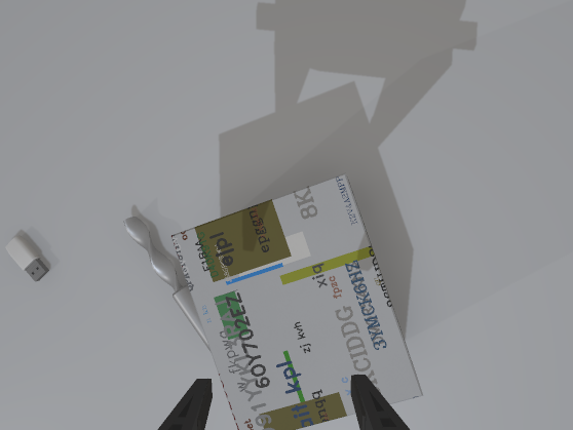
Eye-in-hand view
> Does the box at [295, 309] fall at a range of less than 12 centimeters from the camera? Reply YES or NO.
NO
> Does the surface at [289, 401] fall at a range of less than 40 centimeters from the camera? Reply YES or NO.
YES
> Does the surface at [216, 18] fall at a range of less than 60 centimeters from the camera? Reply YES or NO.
YES
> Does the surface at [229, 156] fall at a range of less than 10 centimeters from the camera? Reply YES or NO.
NO
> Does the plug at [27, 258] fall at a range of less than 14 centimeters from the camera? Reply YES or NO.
NO
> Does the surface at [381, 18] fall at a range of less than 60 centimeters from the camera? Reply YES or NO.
YES
